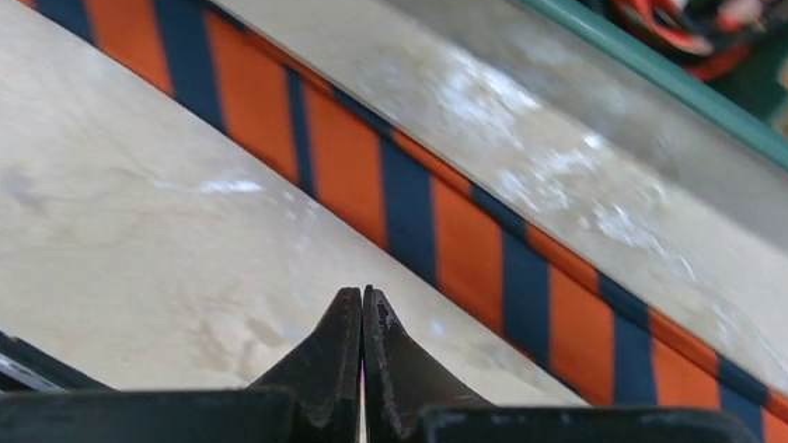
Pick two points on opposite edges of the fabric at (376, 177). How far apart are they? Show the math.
Real span ≈ 3.9 cm
Edges: (346, 222), (406, 135)
Span in pixels = √((406 − 346)² + (222 − 135)²) = 106 px
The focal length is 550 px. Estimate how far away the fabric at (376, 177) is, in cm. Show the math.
Depth = focal length × real span / span in pixels = 550 × 3.9 / 106 = 20.2 cm
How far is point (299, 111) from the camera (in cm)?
19.7
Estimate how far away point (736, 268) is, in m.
0.209
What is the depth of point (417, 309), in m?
0.228
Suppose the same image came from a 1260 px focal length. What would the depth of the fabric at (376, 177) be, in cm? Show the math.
Depth = focal length × real span / span in pixels = 1260 × 3.9 / 106 = 46.4 cm
